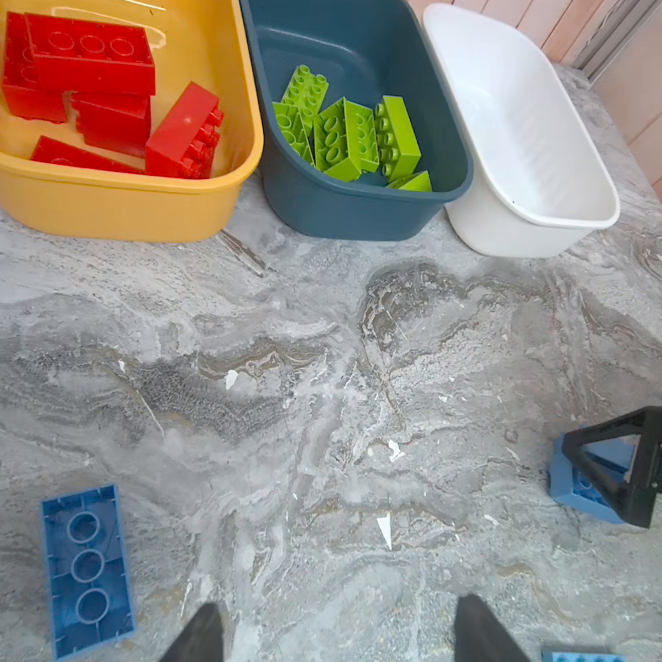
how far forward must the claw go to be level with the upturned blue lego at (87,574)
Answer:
Around 7.1 cm to go.
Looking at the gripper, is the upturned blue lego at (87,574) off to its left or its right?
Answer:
It's left for the upturned blue lego at (87,574).
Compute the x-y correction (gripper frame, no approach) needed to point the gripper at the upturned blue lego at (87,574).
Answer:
It's 11.2 cm to the left and 7.3 cm down in the gripper's frame.
